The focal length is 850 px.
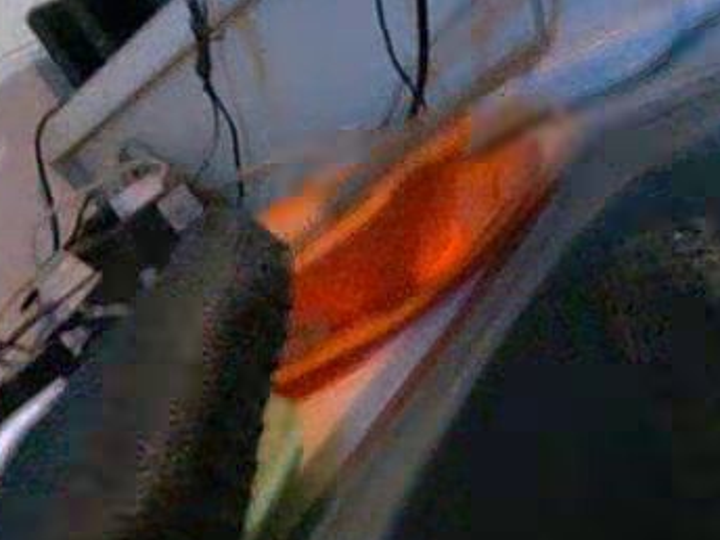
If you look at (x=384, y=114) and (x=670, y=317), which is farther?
(x=384, y=114)

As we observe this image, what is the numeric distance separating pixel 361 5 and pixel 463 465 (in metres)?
0.37

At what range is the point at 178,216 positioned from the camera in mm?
780

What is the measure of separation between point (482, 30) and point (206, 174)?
359 millimetres

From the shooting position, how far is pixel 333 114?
26.12 inches

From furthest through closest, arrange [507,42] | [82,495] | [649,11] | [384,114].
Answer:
[384,114], [507,42], [649,11], [82,495]

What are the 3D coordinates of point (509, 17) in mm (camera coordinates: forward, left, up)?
(535, -99, 167)

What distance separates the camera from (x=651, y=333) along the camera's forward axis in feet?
0.29

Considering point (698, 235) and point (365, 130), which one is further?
point (365, 130)

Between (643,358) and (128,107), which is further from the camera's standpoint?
(128,107)

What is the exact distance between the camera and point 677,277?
8.7cm

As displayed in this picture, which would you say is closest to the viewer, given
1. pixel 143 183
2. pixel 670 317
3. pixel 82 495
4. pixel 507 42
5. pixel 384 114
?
pixel 82 495

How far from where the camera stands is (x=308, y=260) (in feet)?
1.30

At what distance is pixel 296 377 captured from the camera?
42.9cm

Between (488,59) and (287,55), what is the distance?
0.577 feet

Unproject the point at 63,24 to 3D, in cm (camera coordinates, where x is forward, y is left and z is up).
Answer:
(87.2, 31.0, 25.9)

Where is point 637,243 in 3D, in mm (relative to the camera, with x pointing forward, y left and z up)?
(98, -33, 3)

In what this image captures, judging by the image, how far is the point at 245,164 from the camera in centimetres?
77.5

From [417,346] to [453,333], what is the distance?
0.077ft

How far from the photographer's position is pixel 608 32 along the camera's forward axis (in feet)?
1.63

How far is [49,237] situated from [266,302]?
90.1 cm

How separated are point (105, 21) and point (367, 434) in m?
0.63

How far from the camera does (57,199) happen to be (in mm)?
939
